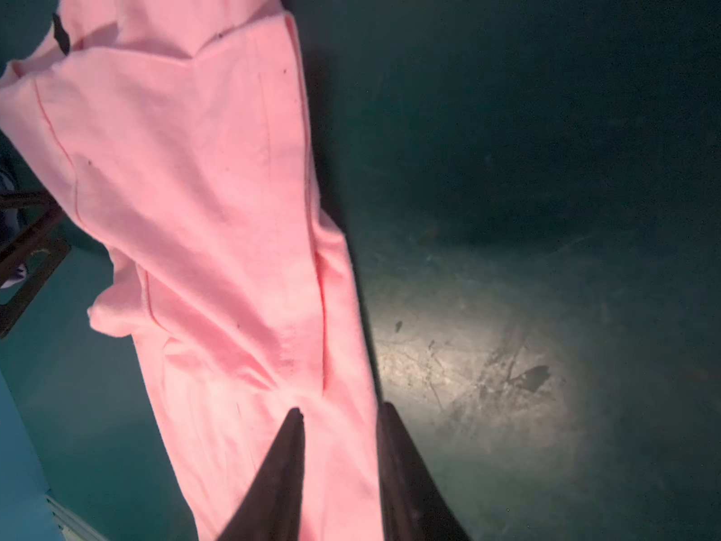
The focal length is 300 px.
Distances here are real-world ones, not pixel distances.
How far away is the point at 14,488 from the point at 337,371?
2.388 feet

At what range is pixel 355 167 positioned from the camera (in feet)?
0.43

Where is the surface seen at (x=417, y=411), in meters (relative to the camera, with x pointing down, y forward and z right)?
(0.065, 0.157, 0.027)

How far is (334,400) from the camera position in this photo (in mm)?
163

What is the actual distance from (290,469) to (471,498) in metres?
0.13

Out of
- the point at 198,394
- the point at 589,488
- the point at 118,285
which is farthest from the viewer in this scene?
the point at 198,394

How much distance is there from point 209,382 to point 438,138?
0.652 ft

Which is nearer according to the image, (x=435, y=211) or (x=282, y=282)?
(x=435, y=211)

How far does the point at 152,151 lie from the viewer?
15.0cm

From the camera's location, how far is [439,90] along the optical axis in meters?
0.11

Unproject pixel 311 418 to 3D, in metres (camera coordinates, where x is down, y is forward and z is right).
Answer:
(0.078, 0.173, -0.029)

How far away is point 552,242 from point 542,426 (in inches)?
2.87

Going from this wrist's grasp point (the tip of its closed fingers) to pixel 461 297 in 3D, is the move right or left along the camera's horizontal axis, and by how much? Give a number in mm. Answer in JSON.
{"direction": "right", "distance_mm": 51}

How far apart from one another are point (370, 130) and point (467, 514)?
0.18 m

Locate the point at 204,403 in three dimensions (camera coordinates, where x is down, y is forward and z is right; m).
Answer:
(0.090, 0.215, -0.114)

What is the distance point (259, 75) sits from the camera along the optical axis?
0.12 m

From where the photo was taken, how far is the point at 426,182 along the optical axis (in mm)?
123

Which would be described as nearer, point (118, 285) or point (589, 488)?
point (589, 488)

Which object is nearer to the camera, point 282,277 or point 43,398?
point 282,277

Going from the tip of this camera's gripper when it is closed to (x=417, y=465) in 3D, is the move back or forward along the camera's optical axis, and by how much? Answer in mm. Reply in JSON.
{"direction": "back", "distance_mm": 23}

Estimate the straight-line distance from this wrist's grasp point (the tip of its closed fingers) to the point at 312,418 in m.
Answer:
0.09

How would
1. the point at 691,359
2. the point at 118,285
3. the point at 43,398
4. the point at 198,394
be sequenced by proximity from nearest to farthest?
the point at 691,359, the point at 118,285, the point at 198,394, the point at 43,398

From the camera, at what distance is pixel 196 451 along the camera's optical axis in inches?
9.61

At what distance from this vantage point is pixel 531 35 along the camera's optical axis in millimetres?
99

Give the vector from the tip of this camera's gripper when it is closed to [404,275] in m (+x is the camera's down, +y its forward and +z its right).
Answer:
(-0.045, 0.042, 0.029)

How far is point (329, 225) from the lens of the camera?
5.44 inches

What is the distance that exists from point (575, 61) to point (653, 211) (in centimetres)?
4.9
